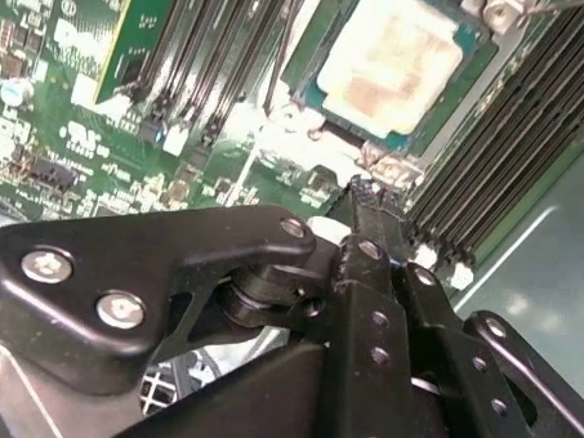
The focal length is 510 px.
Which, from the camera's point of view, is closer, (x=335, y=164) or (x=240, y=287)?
(x=240, y=287)

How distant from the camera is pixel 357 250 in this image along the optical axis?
123mm

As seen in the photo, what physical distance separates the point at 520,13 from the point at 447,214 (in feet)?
0.275

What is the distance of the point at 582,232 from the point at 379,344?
14.5 cm

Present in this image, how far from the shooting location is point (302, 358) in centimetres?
8.1

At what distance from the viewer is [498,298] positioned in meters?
0.219

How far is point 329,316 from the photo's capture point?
0.094 metres

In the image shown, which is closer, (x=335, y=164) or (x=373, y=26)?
(x=373, y=26)

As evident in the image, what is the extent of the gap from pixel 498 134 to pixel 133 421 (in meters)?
0.182

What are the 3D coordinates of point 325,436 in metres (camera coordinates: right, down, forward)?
(0.004, 0.028, 0.064)

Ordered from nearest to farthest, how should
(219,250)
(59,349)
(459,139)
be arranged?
(59,349), (219,250), (459,139)

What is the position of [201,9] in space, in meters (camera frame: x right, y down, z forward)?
(-0.032, -0.074, 0.187)

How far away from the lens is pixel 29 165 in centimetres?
22.6

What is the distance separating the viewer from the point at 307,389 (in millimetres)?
76

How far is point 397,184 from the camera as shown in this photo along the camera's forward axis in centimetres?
21.5

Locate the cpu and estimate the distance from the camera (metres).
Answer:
(389, 57), 0.185 metres

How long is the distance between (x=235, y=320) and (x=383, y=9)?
0.124 meters

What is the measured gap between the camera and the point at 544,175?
0.211 m
